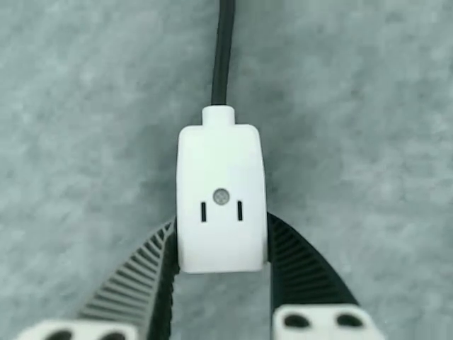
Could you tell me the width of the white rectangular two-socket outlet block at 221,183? approx. 28mm
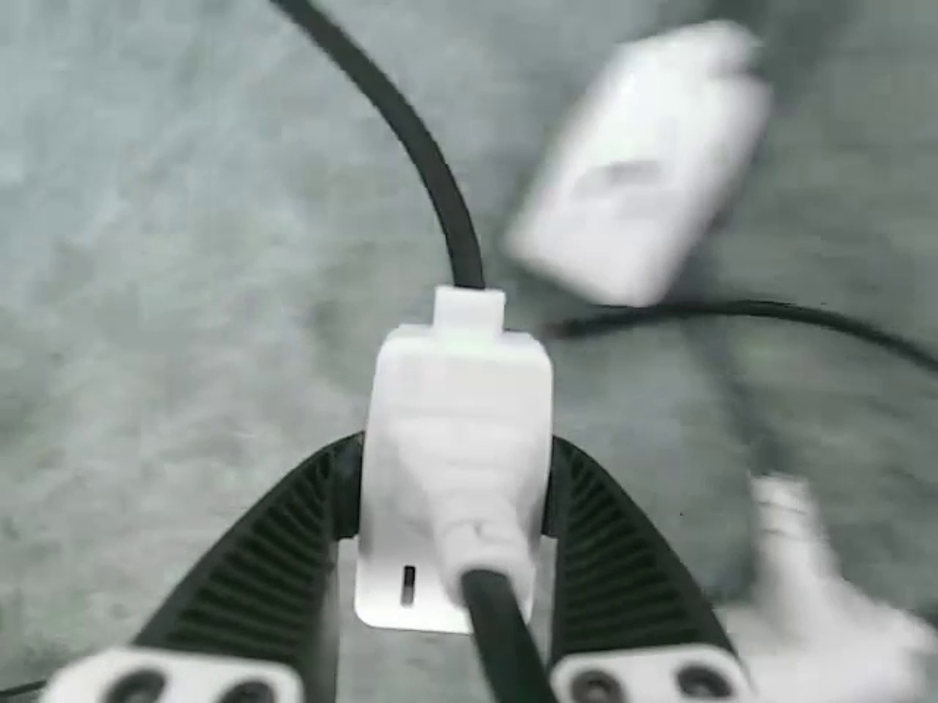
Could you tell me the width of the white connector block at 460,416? approx. 32mm
